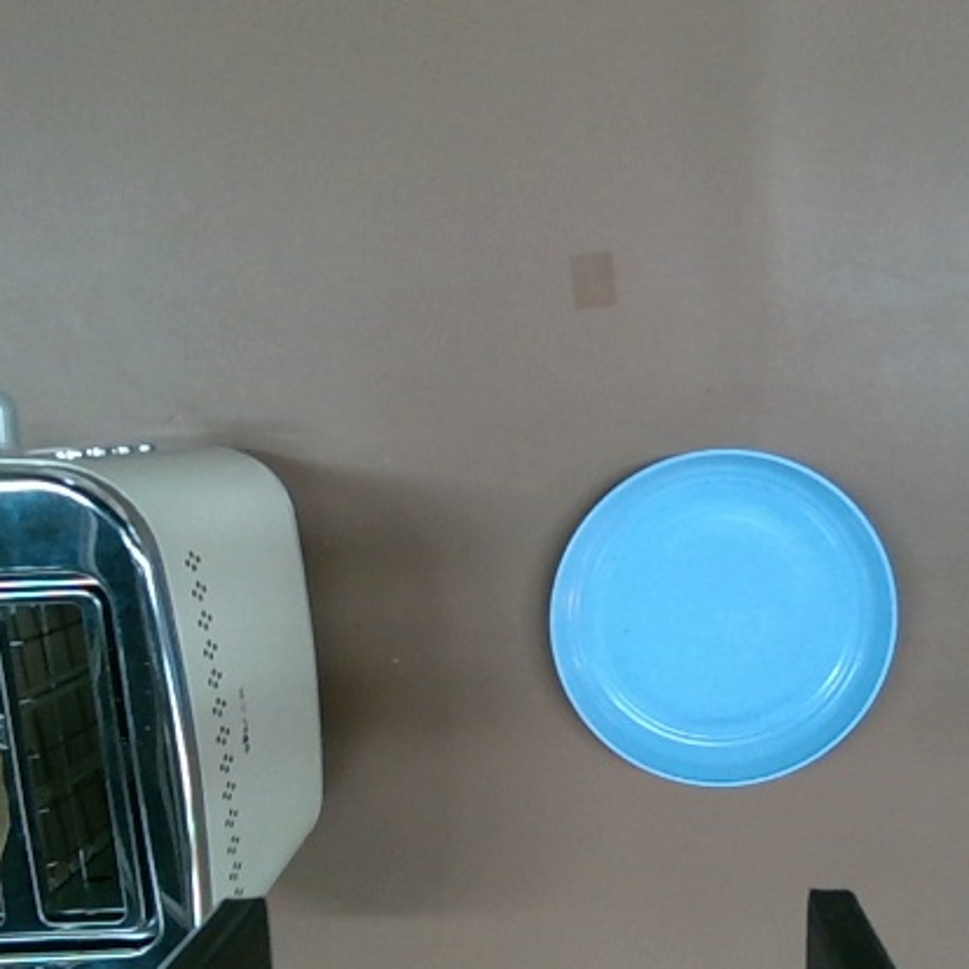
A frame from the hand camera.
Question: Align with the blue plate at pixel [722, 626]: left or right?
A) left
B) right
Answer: B) right

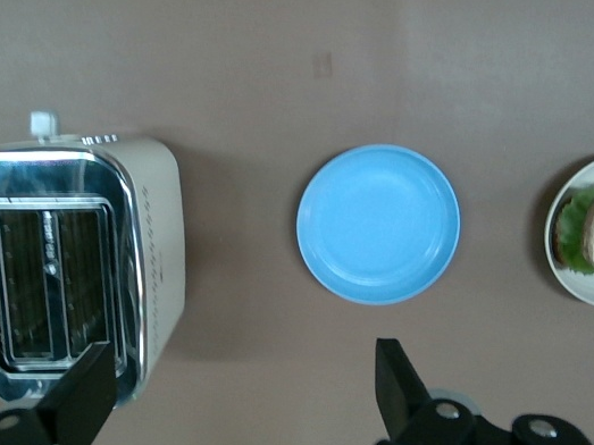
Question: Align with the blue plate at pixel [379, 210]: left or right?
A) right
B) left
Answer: A) right

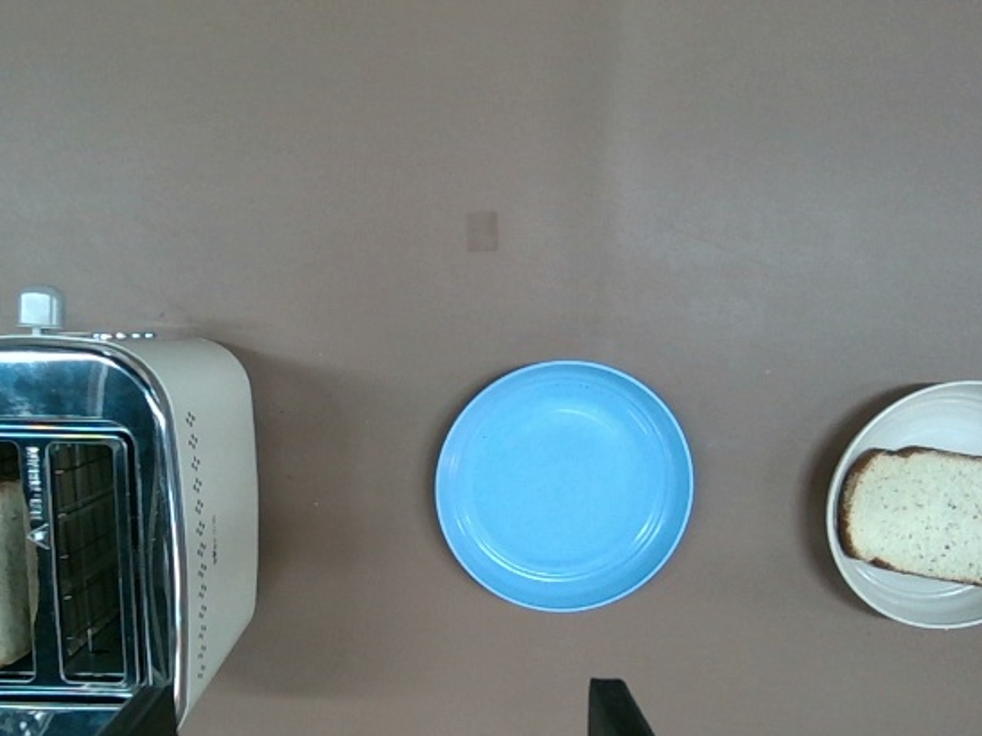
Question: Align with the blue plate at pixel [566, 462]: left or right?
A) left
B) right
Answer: B) right

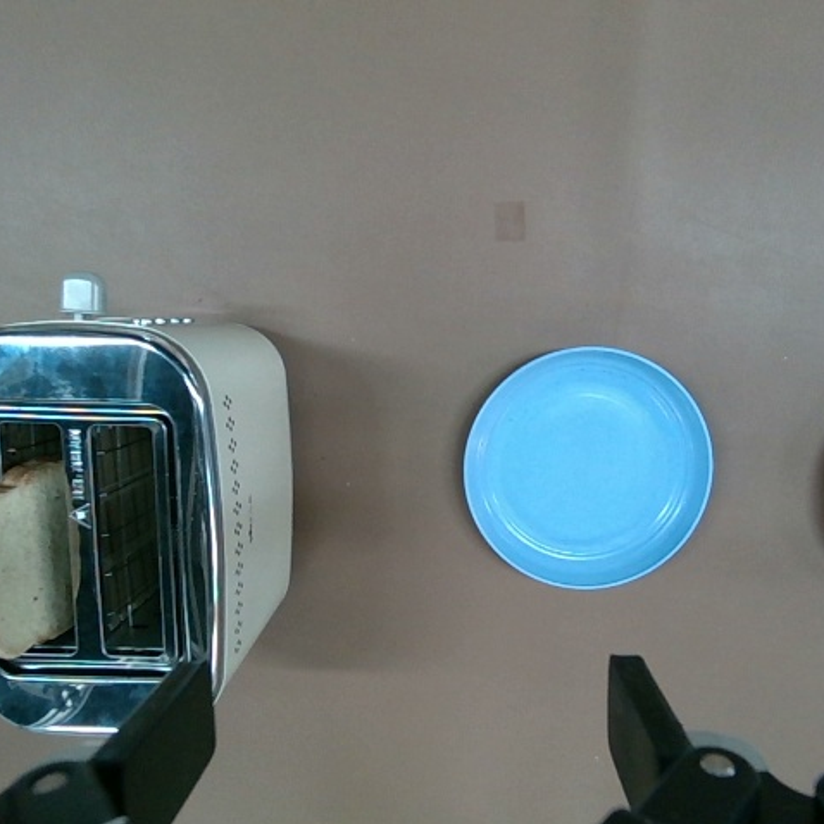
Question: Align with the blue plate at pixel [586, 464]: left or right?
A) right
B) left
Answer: A) right

